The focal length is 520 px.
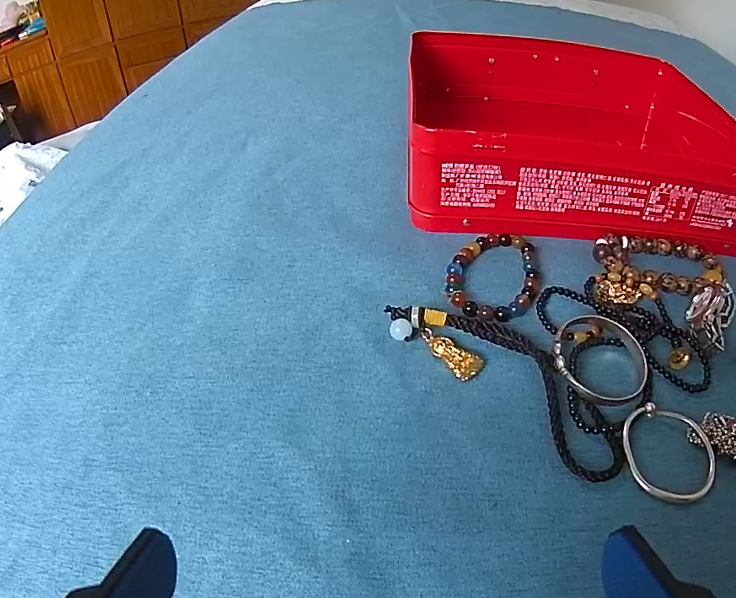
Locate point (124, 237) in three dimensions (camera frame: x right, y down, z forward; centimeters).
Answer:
(-15.2, -4.4, 30.1)

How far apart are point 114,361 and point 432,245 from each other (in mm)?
167

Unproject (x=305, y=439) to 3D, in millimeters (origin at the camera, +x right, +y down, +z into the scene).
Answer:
(-23, 51, 184)

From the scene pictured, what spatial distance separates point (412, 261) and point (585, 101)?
0.939 ft

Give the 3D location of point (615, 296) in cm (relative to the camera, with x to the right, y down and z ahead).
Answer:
(11.6, -0.5, 22.6)

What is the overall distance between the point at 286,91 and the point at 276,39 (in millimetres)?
238

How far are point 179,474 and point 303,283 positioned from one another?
11.0 cm

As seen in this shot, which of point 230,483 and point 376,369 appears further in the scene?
point 376,369

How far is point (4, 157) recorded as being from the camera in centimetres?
121.8

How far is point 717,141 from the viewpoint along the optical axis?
28.8 centimetres

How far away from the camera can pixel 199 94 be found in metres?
0.491

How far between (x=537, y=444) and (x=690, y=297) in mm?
132

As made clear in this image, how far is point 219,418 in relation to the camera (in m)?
0.193

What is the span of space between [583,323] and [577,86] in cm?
29.8

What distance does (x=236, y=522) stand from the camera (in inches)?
6.28

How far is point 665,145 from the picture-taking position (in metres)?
0.357

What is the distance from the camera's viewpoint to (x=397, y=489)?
0.545 ft

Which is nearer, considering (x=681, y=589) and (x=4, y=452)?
(x=681, y=589)

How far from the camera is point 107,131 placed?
1.506 feet

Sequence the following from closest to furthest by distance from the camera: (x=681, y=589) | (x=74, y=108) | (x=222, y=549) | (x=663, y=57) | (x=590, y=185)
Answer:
(x=681, y=589) < (x=222, y=549) < (x=590, y=185) < (x=663, y=57) < (x=74, y=108)

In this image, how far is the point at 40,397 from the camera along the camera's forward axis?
0.681 ft

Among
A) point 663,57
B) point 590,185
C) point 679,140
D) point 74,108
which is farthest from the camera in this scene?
point 74,108

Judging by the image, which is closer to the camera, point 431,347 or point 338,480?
point 338,480
